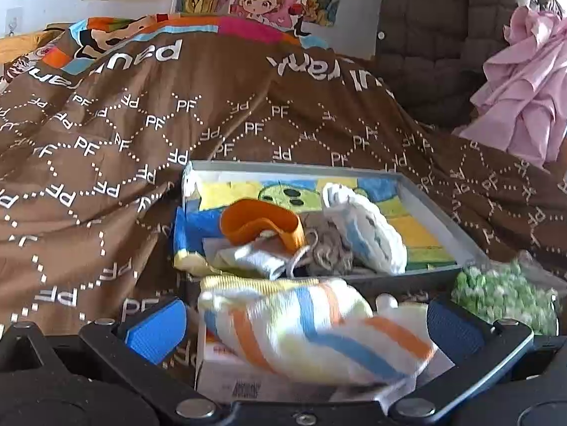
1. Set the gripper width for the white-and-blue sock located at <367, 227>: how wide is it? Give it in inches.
Looks like 2.0in.
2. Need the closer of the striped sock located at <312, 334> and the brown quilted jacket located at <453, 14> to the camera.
the striped sock
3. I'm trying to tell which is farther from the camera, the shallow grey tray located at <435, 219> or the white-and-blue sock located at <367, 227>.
Looks like the shallow grey tray.
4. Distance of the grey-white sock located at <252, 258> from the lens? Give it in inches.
Around 13.4in.
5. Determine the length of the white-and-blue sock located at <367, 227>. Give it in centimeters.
Around 11.6cm long.
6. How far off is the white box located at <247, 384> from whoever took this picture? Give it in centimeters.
Approximately 23.2cm.
